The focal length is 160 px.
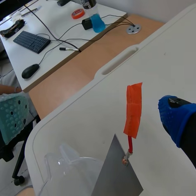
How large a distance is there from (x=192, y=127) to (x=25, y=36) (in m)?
1.260

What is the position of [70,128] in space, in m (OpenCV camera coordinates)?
(-0.051, 0.057, 0.305)

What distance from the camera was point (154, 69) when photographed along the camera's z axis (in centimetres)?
30.9

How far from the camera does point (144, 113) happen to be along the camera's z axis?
26.6 centimetres

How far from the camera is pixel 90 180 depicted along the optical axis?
240mm

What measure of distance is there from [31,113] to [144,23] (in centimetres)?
82.7

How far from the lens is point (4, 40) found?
4.188ft

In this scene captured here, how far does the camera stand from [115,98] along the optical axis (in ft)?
1.001

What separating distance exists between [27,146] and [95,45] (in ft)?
2.035

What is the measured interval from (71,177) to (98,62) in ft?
1.797

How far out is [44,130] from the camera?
1.062 feet

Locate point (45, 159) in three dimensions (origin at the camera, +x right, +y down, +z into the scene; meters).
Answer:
(-0.092, 0.109, 0.285)

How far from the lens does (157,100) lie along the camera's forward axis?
0.269m

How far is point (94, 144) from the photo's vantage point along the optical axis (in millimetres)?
269

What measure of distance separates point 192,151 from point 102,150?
0.625ft

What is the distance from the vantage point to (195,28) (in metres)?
0.327

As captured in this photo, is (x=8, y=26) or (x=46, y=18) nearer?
(x=46, y=18)

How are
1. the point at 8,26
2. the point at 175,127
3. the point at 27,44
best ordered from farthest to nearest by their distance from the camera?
the point at 8,26 → the point at 27,44 → the point at 175,127

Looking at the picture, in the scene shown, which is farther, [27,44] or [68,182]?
[27,44]

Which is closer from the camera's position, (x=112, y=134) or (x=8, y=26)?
(x=112, y=134)

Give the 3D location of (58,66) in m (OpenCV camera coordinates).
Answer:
(-0.200, -0.160, 0.818)

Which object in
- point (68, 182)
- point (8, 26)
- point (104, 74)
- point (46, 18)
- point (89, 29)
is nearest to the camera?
point (68, 182)

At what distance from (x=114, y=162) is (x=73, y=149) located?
16.2 cm
